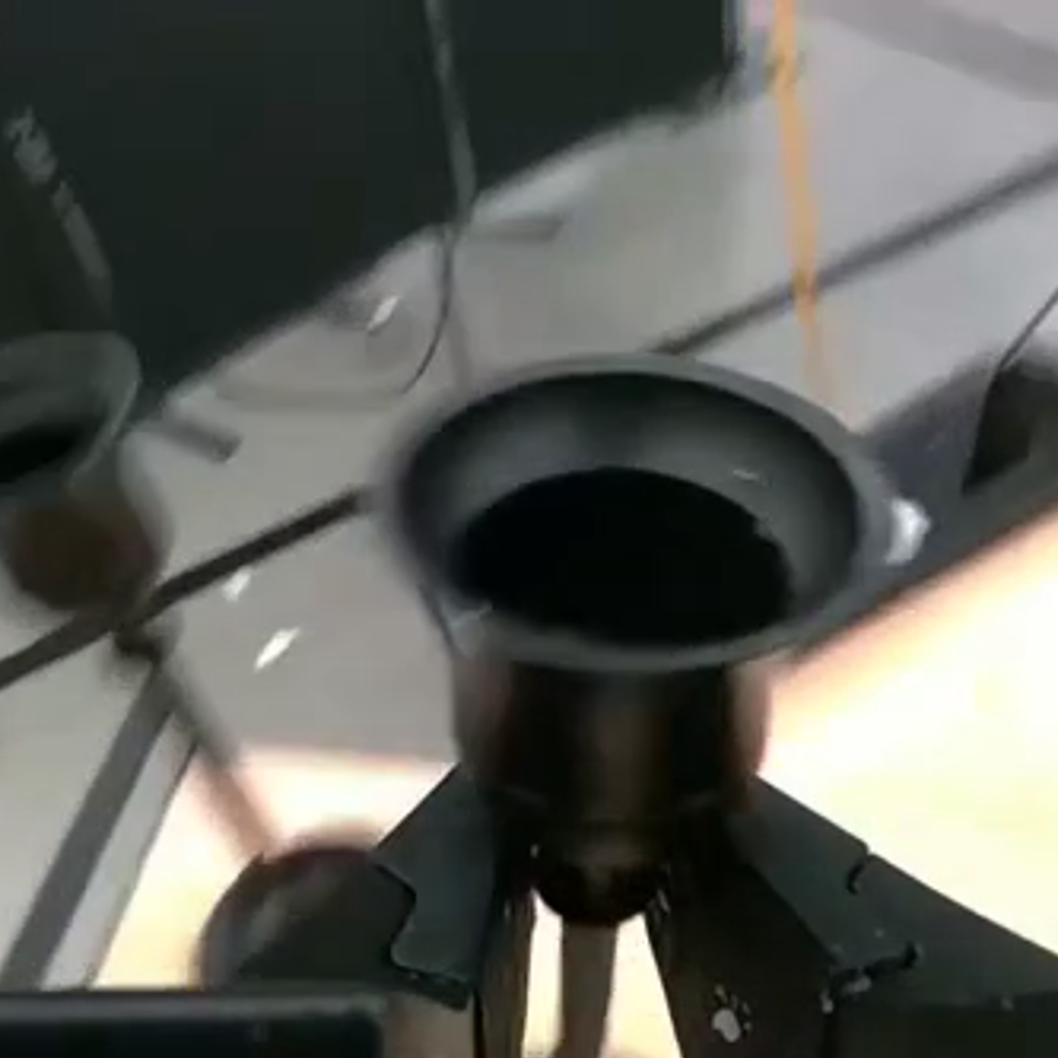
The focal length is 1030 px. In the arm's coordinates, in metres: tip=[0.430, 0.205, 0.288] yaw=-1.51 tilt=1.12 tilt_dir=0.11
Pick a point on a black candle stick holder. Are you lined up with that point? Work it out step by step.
Black candle stick holder: pixel (627, 557)
Where the gripper would land if it went straight down: (569, 761)
Error right in the image ~ 0.007 m
Error up in the image ~ 0.004 m
Image right, in the arm's axes = (cos(yaw), sin(yaw)) = (cos(-1.51), sin(-1.51)) = (0.061, -0.998)
Image up, in the arm's axes = (-sin(yaw), cos(yaw)) = (0.998, 0.061)
Move = error right * image right + error up * image up = 0.007 * (0.061, -0.998) + 0.004 * (0.998, 0.061) = (0.004, -0.007) m
Target = tip + move = (0.430, 0.205) + (0.004, -0.007) = (0.434, 0.198) m
Length of the move = sqrt(0.004**2 + (-0.007)**2) = 0.008 m
Lined up (within 0.02 m)? 0.008 < 0.02, so yes
